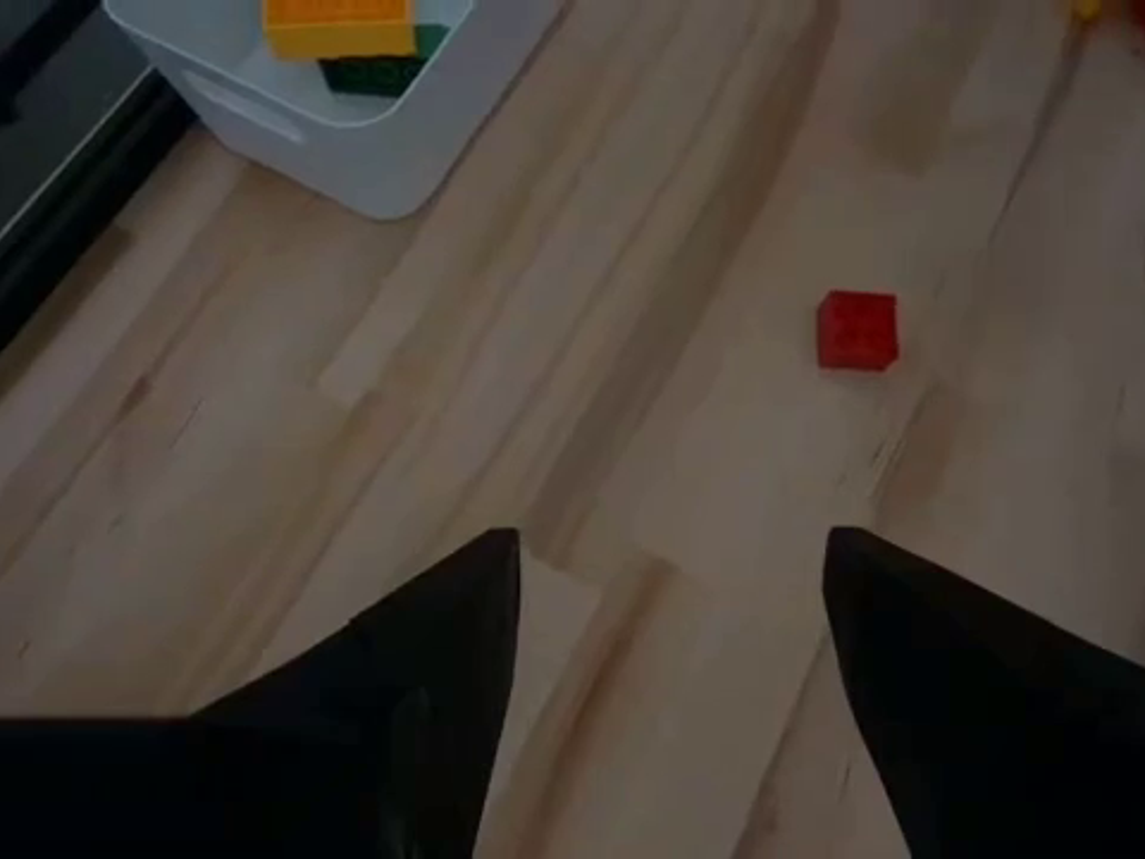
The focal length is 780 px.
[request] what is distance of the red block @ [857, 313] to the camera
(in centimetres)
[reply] 35.8 cm
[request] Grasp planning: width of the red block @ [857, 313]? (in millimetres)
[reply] 35 mm
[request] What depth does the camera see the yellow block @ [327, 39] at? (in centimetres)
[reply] 34.9 cm
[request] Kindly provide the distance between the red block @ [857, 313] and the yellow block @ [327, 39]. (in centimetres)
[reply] 27.3 cm
